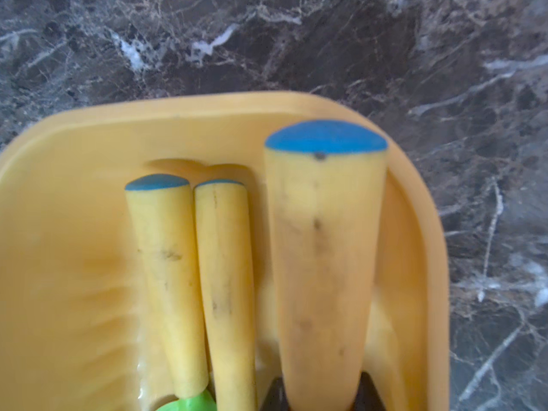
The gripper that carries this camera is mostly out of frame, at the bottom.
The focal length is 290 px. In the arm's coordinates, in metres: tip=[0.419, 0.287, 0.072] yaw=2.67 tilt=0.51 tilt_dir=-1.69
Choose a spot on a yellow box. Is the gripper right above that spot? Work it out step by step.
Yellow box: at (71, 378)
Going straight down, the gripper lands at: (314, 394)
Error right in the picture ≈ -0.115 m
Error up in the picture ≈ -0.013 m (measured in the arm's xy plane; from this camera angle, the point appears above the landing spot)
Picture right, in the arm's axes = (cos(yaw), sin(yaw)) = (cos(2.67), sin(2.67)) = (-0.891, 0.454)
Picture up, in the arm's axes = (-sin(yaw), cos(yaw)) = (-0.454, -0.891)
Move = error right * picture right + error up * picture up = -0.115 * (-0.891, 0.454) + (-0.013) * (-0.454, -0.891) = (0.108, -0.041) m
Goal = tip + move = (0.419, 0.287) + (0.108, -0.041) = (0.527, 0.246) m
Distance to move = sqrt(0.108^2 + (-0.041)^2) = 0.116 m
Lined up (within 0.02 m)? 0.116 >= 0.02, so no
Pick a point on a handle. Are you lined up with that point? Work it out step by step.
Handle: at (159, 195)
Going straight down, the gripper lands at: (314, 394)
Error right in the picture ≈ -0.068 m
Error up in the picture ≈ 0.063 m
Picture right, in the arm's axes = (cos(yaw), sin(yaw)) = (cos(2.67), sin(2.67)) = (-0.891, 0.454)
Picture up, in the arm's axes = (-sin(yaw), cos(yaw)) = (-0.454, -0.891)
Move = error right * picture right + error up * picture up = -0.068 * (-0.891, 0.454) + 0.063 * (-0.454, -0.891) = (0.032, -0.087) m
Goal = tip + move = (0.419, 0.287) + (0.032, -0.087) = (0.451, 0.200) m
Distance to move = sqrt(0.032^2 + (-0.087)^2) = 0.093 m
Lined up (within 0.02 m)? 0.093 >= 0.02, so no
